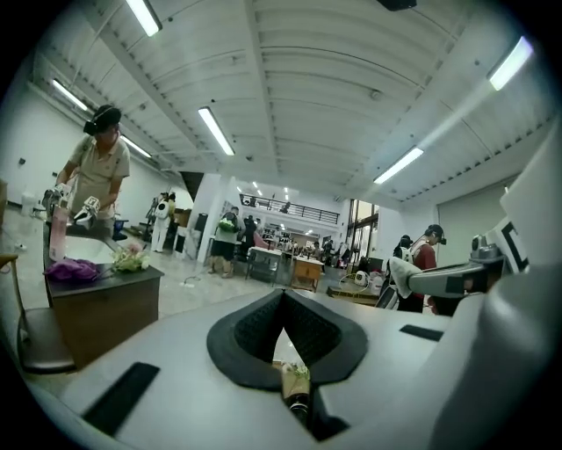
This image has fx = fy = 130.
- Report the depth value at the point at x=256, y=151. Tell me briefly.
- Roughly 2.72 meters.
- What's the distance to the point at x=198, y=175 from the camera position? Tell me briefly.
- Its depth is about 3.86 meters.
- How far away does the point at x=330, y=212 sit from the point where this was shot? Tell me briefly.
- Its depth is about 5.11 meters.
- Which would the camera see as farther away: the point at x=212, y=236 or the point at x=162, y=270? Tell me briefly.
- The point at x=212, y=236, I'd say.
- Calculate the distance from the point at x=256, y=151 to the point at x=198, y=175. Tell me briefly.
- Around 2.52 meters, point to point.
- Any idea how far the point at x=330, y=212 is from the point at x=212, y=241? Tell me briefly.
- The distance is about 4.29 meters.
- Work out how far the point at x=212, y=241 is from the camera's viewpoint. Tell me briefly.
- Close to 3.04 meters.
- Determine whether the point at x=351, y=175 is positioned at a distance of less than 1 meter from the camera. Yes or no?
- no
